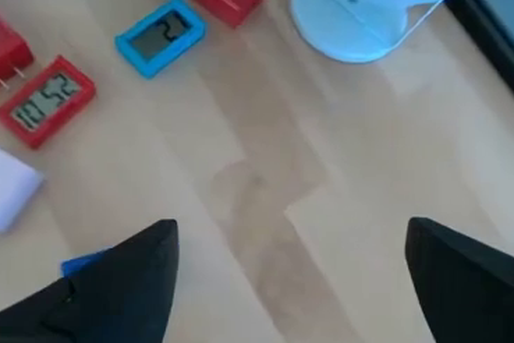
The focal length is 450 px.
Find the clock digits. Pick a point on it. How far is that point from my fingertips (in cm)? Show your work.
Where the fingertips would meet: at (299, 239), depth ≈ 10.9 cm
Clock digits: at (49, 98), depth ≈ 31.7 cm
Ahead = object depth - fingertip depth = 31.7 - 10.9 = 20.8 cm
Right of the fingertips ≈ -15.6 cm
Down from the fingertips ≈ -6.3 cm
Total distance = √(ahead² + right² + down²) = √(20.8² + (-15.6)² + (-6.3)²) = 26.8 cm
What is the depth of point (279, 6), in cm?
38.7
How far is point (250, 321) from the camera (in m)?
0.31
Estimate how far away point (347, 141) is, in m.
0.36
